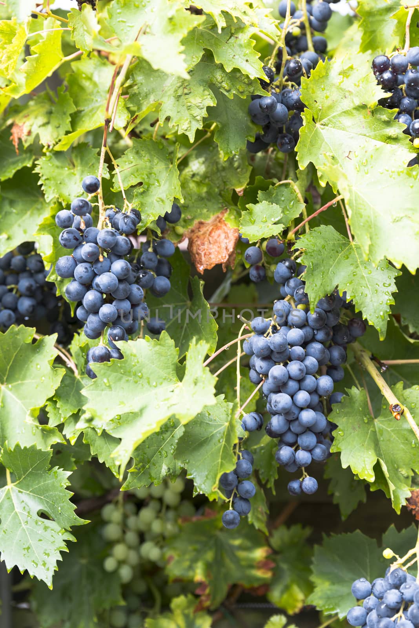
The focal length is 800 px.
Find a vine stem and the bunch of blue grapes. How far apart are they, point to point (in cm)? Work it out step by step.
Vine stem: pixel (314, 215), depth ≈ 64.5 cm
Bunch of blue grapes: pixel (299, 370), depth ≈ 61.2 cm
Difference across the image ≈ 12.3 cm
Depth difference = 64.5 − 61.2 = 3.3 cm
Distance = √(difference across the image² + depth difference²) = √(12.3² + 3.3²) = 12.7 cm
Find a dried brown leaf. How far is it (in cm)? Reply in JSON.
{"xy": [212, 243], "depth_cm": 71.1}
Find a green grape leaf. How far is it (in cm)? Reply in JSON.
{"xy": [146, 391], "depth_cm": 60.5}
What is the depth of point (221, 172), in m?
0.732
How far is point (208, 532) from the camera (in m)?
0.909
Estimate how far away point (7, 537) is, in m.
0.642
